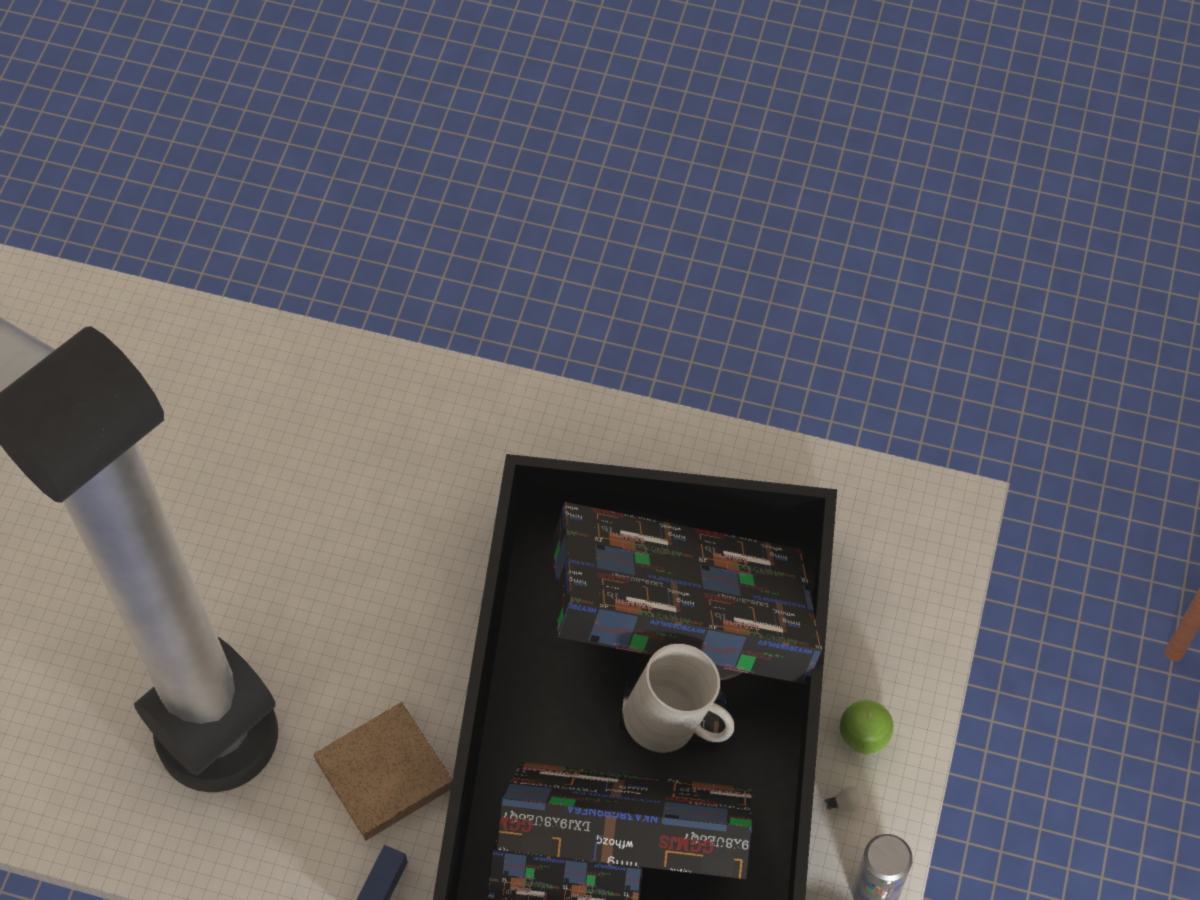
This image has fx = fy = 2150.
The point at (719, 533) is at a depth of 2.58 m.
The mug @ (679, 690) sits 2.49 m from the camera.
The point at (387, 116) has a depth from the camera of 3.77 m.
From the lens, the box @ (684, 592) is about 2.46 m away.
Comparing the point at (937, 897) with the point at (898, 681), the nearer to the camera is the point at (898, 681).
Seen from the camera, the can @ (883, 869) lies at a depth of 2.33 m.
